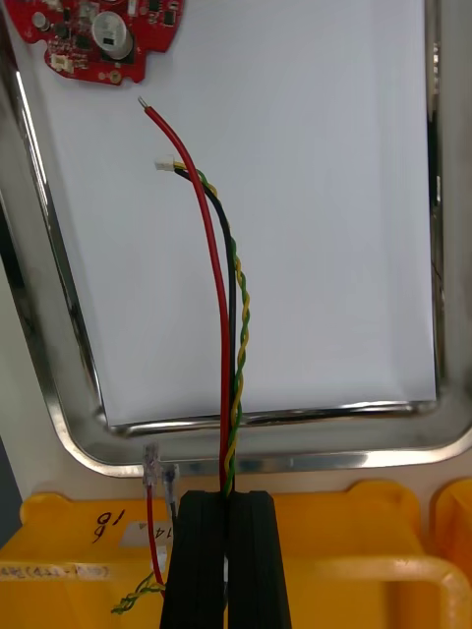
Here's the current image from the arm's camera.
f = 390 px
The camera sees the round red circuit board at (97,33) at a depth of 18.0 cm.
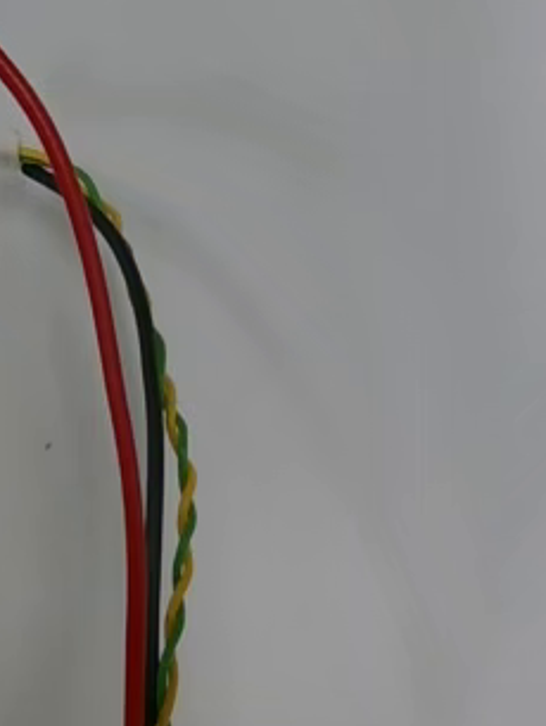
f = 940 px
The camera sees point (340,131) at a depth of 12.9 cm.
